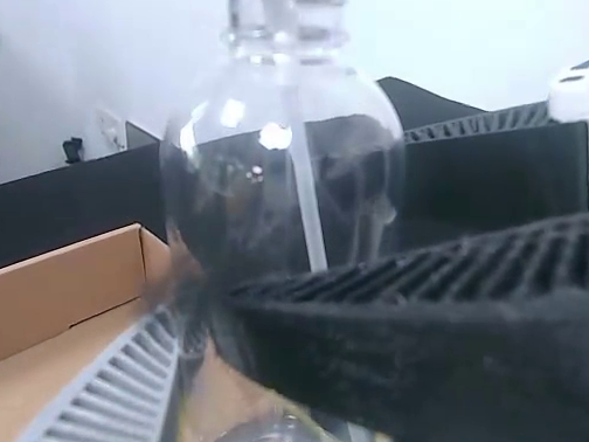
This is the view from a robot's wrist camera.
The distance between the lens and the spot at [34, 378] is 30 centimeters.
Of the pair the spot at [132, 139] and the spot at [131, 289], the one farther out is the spot at [132, 139].
The spot at [109, 208] lies at roughly 46 centimeters from the camera.
